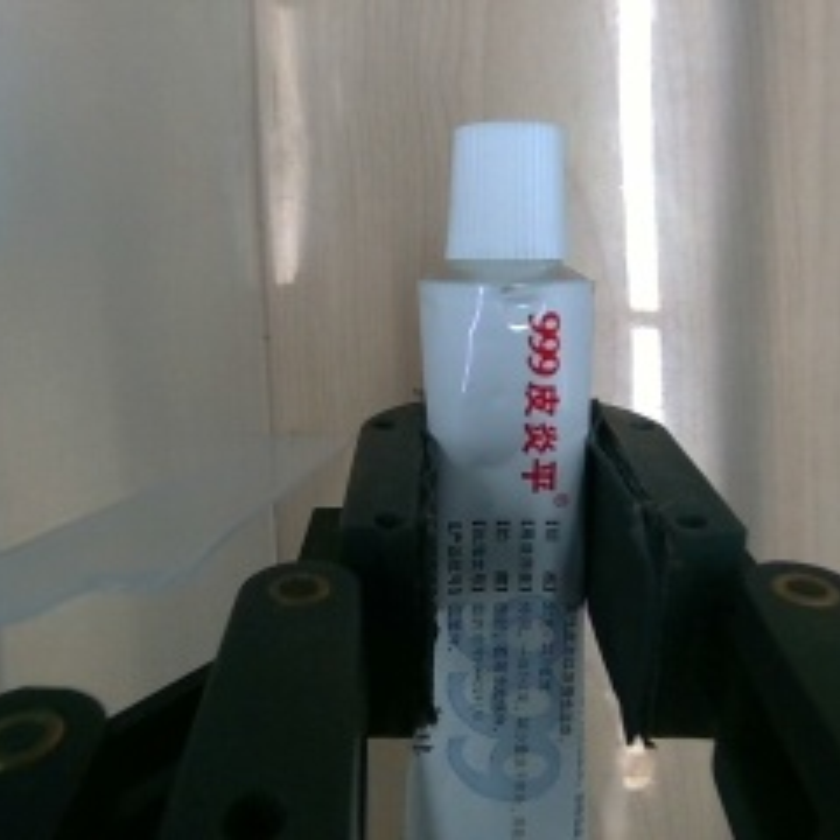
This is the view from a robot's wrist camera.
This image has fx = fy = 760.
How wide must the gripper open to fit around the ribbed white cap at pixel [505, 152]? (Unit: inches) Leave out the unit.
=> 0.5
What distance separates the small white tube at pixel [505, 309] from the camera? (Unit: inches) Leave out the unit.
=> 3.5
